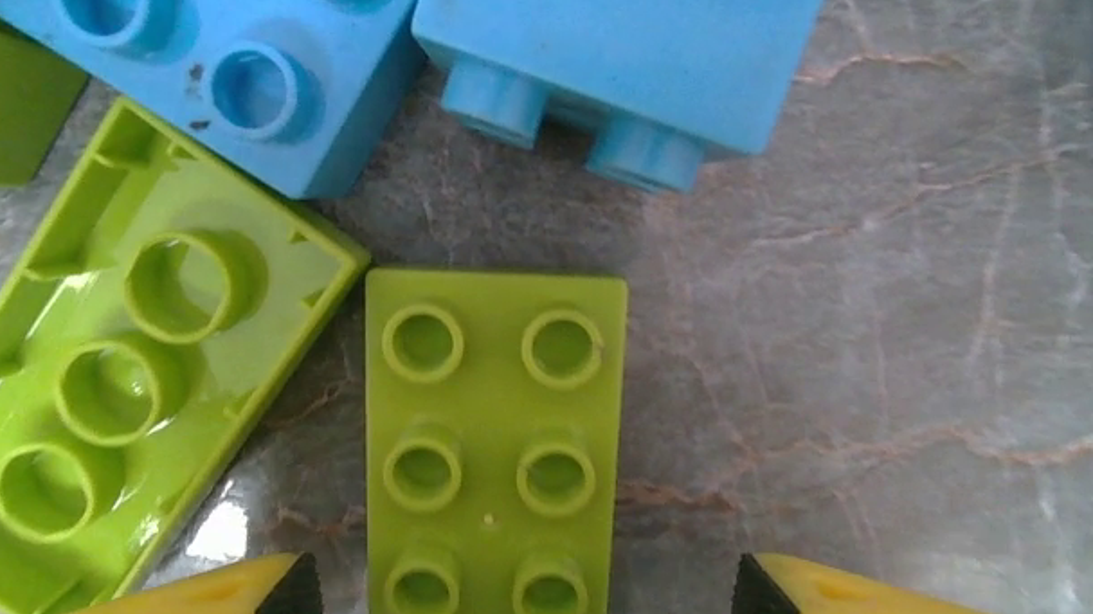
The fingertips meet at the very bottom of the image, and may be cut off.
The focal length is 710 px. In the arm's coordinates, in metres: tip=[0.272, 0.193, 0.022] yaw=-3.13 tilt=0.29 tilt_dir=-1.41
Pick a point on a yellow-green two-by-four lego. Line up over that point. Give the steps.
Yellow-green two-by-four lego: at (494, 499)
Where the gripper would land: (527, 586)
Offset right in the picture ≈ -0.005 m
Offset up in the picture ≈ 0.013 m
Picture right, in the arm's axes = (cos(yaw), sin(yaw)) = (cos(-3.13), sin(-3.13)) = (-1.000, -0.012)
Picture up, in the arm's axes = (-sin(yaw), cos(yaw)) = (0.012, -1.000)
Move = offset right · picture right + offset up · picture up = -0.005 · (-1.000, -0.012) + 0.013 · (0.012, -1.000) = (0.005, -0.013) m
Target = tip + move = (0.272, 0.193) + (0.005, -0.013) = (0.277, 0.180) m
Length of the move = √(0.005² + (-0.013)²) = 0.014 m
Already lined up (within 0.02 m)? 0.014 < 0.02, so yes
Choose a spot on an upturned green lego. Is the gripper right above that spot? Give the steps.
Upturned green lego: at (123, 409)
Where the gripper would land: (527, 586)
Offset right in the picture ≈ -0.052 m
Offset up in the picture ≈ 0.025 m
Picture right, in the arm's axes = (cos(yaw), sin(yaw)) = (cos(-3.13), sin(-3.13)) = (-1.000, -0.012)
Picture up, in the arm's axes = (-sin(yaw), cos(yaw)) = (0.012, -1.000)
Move = offset right · picture right + offset up · picture up = -0.052 · (-1.000, -0.012) + 0.025 · (0.012, -1.000) = (0.052, -0.024) m
Target = tip + move = (0.272, 0.193) + (0.052, -0.024) = (0.324, 0.169) m
Length of the move = √(0.052² + (-0.024)²) = 0.057 m
Lined up (within 0.02 m)? 0.057 ≥ 0.02, so no
